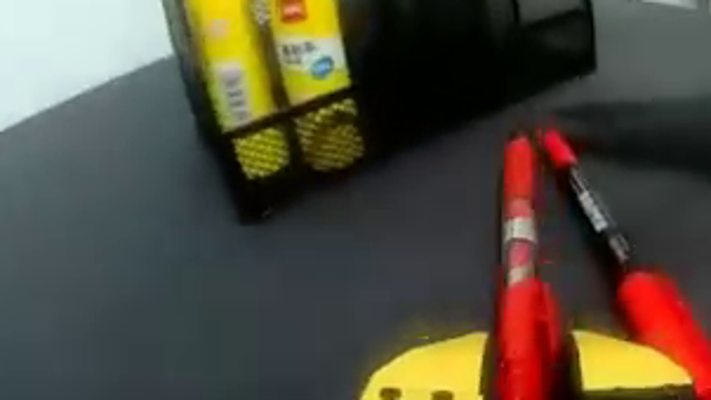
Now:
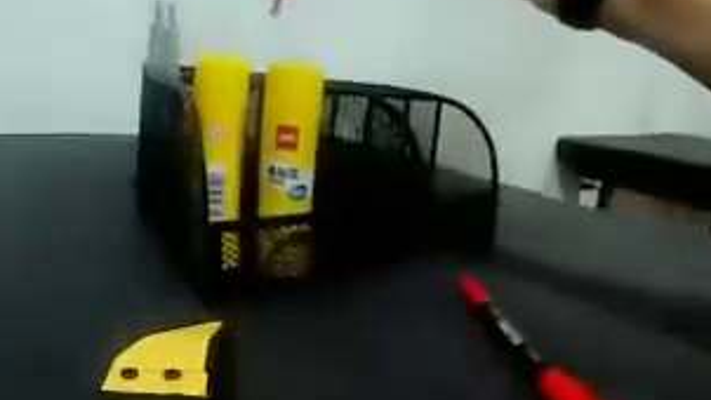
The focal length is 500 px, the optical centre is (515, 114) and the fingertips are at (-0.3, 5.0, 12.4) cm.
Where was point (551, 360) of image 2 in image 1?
[637, 257]
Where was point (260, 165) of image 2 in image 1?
[276, 48]
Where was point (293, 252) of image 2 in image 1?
[340, 135]
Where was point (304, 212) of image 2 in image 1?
[339, 88]
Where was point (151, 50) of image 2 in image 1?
out of view
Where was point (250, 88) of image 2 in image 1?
out of view
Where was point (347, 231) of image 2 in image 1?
[408, 92]
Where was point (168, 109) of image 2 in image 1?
[180, 17]
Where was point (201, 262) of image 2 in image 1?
[236, 174]
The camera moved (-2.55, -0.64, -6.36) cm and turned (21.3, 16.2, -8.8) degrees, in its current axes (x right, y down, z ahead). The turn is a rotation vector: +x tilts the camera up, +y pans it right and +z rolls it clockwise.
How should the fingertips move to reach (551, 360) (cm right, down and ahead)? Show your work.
In image 1: (637, 257)
Lens distortion: too large to triangulate
Depth by eye ≈ 20.0 cm
Right of the camera ≈ 1.6 cm
Down from the camera ≈ 10.8 cm
From the fingertips = (right, down, depth) - fingertips = (1.6, 10.8, 20.0) - (-0.3, 5.0, 12.4) = (1.9, 5.8, 7.6) cm
Is that point where the fingertips would close? no
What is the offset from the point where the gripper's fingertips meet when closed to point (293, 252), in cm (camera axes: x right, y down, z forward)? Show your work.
In image 1: (340, 135)
Lens distortion: too large to triangulate
Depth by eye ≈ 23.0 cm
Right of the camera ≈ -11.3 cm
Down from the camera ≈ 7.1 cm
From the fingertips = (right, down, depth) - fingertips = (-11.3, 7.1, 23.0) - (-0.3, 5.0, 12.4) = (-11.0, 2.1, 10.6) cm
Is that point where the fingertips would close? no
